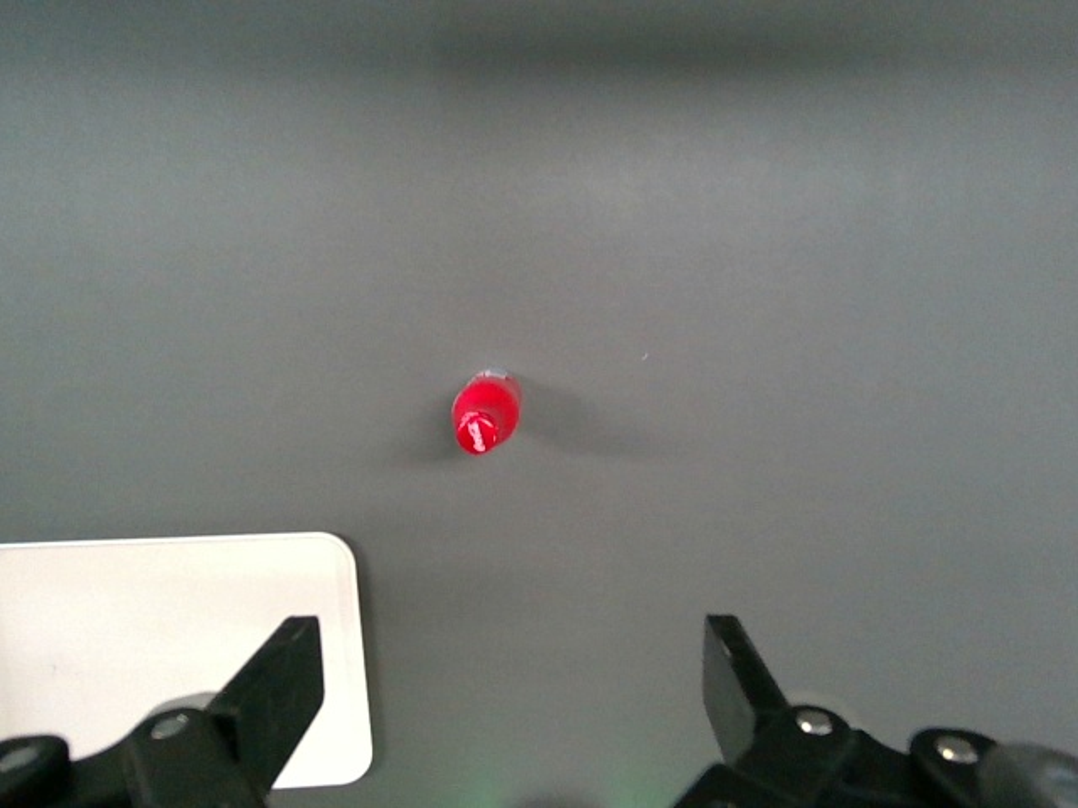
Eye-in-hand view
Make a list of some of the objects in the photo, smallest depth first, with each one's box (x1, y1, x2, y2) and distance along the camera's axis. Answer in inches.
1. red bottle: [451, 369, 520, 454], 18.7 in
2. white rectangular tray: [0, 532, 372, 788], 25.0 in

